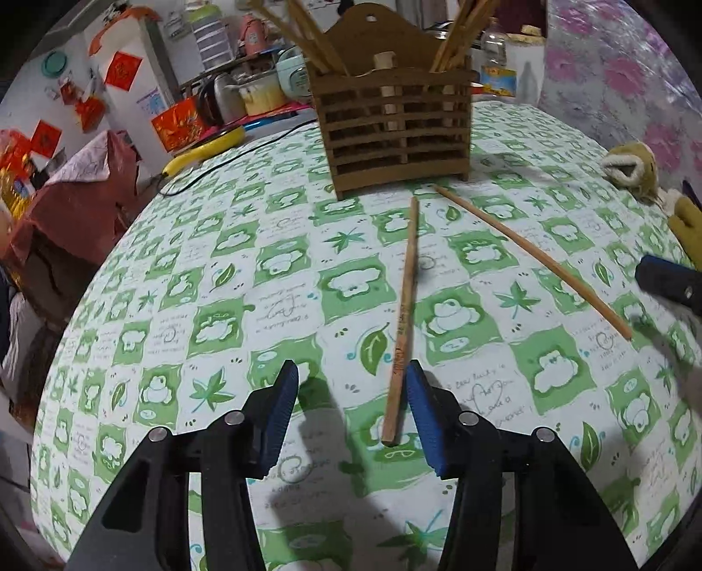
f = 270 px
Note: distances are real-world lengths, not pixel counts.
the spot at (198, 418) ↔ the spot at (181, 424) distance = 13 mm
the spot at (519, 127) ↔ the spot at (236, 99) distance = 912 mm
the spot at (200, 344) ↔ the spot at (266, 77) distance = 936 mm
